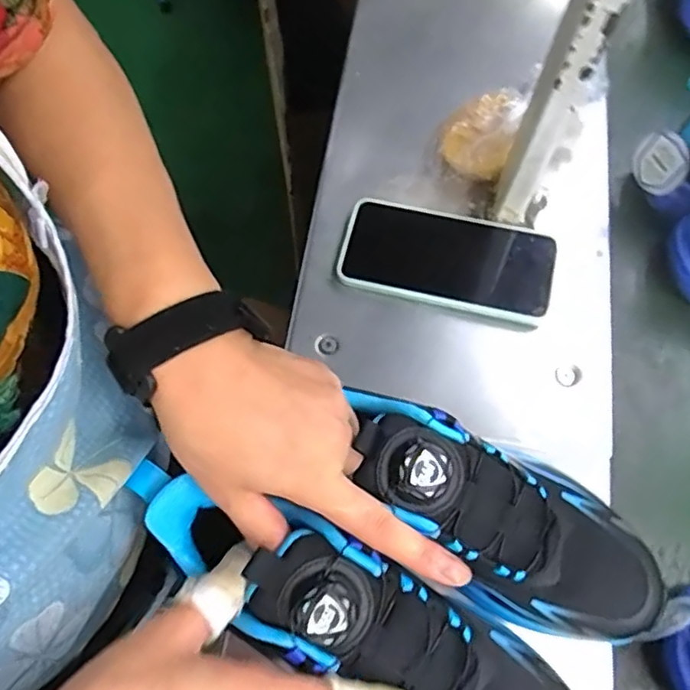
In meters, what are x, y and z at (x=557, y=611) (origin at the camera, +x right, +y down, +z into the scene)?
(0.116, 0.145, 0.332)

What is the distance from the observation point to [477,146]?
48.5 cm

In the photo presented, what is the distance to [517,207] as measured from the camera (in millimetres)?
466

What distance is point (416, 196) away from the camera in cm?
49.5

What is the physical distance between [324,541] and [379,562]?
30 mm

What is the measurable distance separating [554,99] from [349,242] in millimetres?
179

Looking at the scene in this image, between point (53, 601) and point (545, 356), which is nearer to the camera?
point (53, 601)

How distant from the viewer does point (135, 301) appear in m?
0.269

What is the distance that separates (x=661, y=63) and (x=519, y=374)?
0.387 meters

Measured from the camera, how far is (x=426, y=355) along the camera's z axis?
45.6 cm

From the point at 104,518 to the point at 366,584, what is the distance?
0.440 ft

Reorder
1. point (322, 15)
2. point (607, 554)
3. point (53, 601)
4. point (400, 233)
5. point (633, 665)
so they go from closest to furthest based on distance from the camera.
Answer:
point (53, 601)
point (607, 554)
point (633, 665)
point (400, 233)
point (322, 15)

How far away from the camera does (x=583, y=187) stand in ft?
1.720

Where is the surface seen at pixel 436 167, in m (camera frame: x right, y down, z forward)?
(0.077, -0.149, 0.511)

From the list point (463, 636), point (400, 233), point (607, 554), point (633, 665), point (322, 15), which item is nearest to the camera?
point (463, 636)

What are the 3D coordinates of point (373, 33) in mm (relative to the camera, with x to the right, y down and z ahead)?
(27, -289, 565)

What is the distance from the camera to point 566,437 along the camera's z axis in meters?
0.429

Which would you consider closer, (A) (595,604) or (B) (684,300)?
(A) (595,604)

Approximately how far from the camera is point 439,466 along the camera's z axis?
294 millimetres

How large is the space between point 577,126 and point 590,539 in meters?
0.333

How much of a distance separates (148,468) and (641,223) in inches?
17.38

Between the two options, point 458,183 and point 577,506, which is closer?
point 577,506

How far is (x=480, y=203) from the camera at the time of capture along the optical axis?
499 millimetres
